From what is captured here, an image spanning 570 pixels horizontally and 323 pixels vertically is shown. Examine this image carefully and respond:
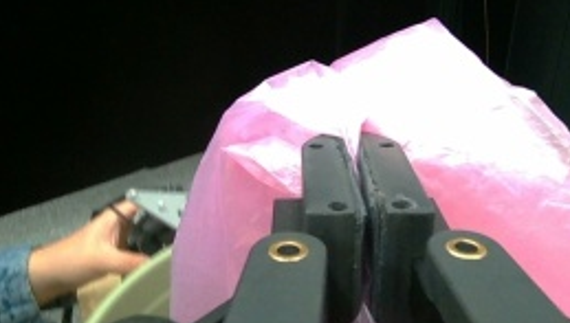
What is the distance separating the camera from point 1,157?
1.295 m

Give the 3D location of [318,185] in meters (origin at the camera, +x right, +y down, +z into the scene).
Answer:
(0.006, 0.004, 0.088)

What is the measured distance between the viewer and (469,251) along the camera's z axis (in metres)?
0.073

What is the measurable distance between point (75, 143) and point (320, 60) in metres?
0.828

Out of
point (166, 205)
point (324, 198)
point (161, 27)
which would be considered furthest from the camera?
point (161, 27)

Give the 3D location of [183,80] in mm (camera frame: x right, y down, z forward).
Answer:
(-302, -246, 1440)

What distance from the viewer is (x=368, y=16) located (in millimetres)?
1645

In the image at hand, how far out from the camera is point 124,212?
502 millimetres

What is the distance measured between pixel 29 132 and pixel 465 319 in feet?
4.672

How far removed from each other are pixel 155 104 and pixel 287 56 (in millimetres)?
461

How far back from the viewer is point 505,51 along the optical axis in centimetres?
168.4

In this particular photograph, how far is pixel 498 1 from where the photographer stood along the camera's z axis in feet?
5.164

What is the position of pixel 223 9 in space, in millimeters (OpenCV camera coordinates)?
(-178, -442, 1377)

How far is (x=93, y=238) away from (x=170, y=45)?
95.8 centimetres

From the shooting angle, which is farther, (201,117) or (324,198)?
(201,117)

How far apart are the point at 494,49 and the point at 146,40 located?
119.7cm

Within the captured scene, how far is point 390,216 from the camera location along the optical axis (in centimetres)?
7.8

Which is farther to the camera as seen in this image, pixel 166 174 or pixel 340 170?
pixel 166 174

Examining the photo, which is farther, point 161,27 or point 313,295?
point 161,27

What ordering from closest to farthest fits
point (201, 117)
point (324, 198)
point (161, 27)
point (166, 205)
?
point (324, 198) → point (166, 205) → point (161, 27) → point (201, 117)

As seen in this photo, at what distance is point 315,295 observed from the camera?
0.063 m

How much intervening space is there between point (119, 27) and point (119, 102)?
0.728 feet

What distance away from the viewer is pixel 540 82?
1657 millimetres
